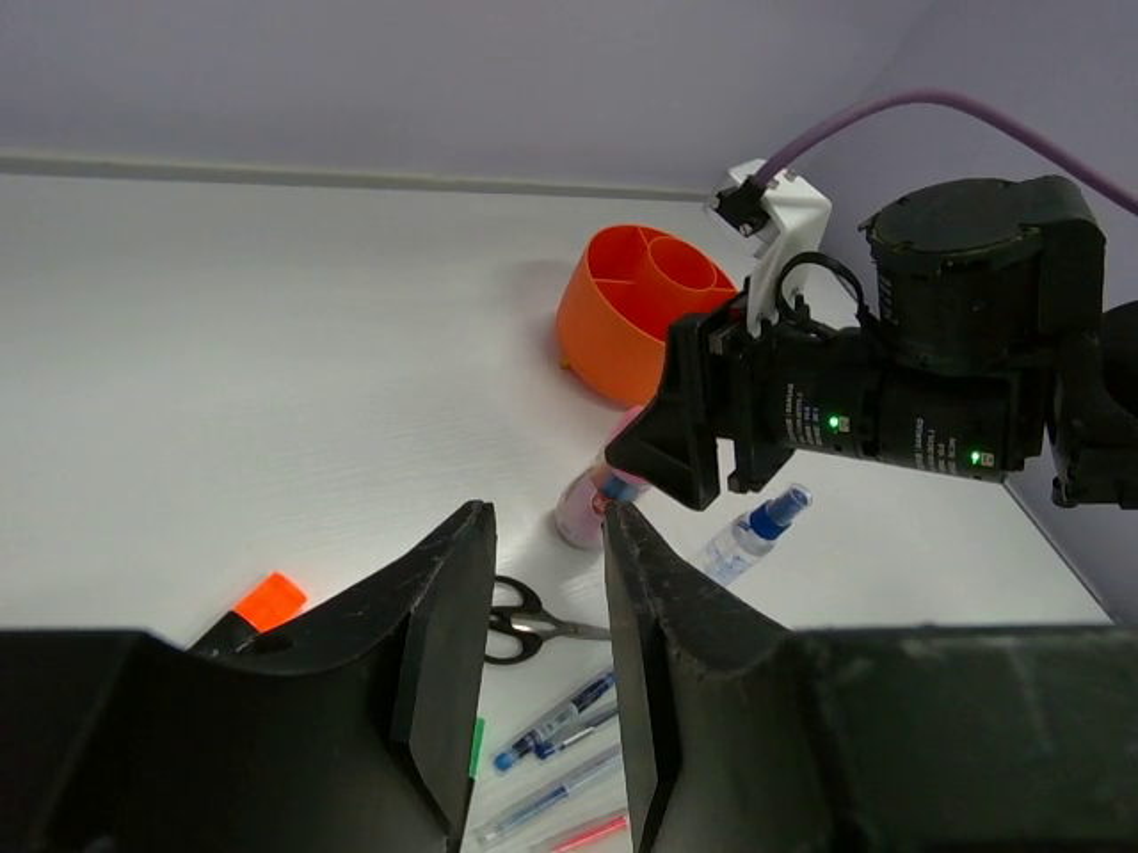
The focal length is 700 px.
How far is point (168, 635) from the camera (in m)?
0.367
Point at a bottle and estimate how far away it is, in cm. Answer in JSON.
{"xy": [753, 534], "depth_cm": 45.4}
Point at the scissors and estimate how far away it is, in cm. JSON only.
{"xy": [527, 622], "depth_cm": 44.9}
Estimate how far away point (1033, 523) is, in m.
0.748
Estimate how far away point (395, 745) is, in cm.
7.5
